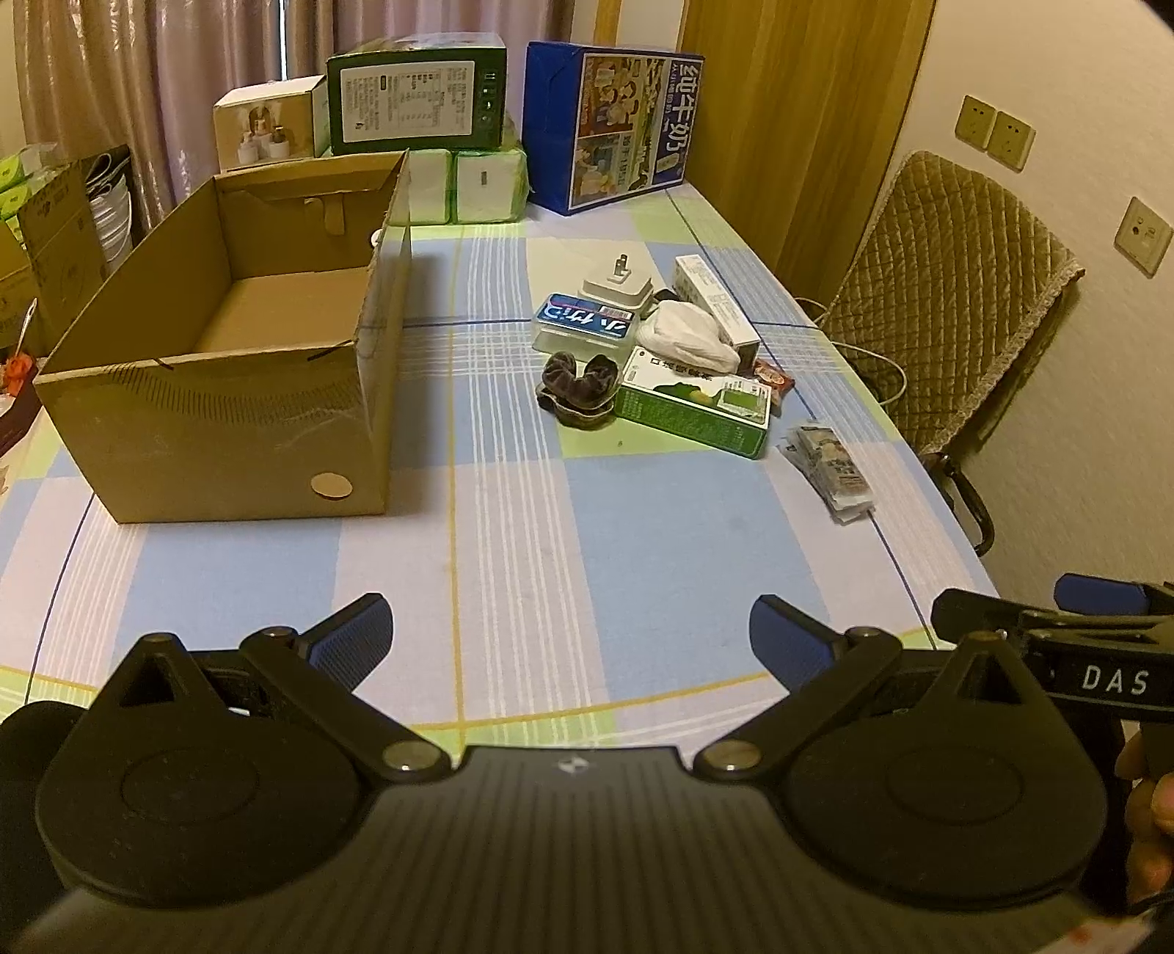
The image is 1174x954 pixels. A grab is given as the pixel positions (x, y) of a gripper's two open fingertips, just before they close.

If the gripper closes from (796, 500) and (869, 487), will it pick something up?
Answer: Yes

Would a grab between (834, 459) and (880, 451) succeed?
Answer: No

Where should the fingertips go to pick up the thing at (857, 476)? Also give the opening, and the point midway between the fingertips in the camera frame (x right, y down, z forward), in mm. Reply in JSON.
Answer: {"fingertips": [[773, 468], [868, 478]], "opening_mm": 87, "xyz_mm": [191, 7, 387]}

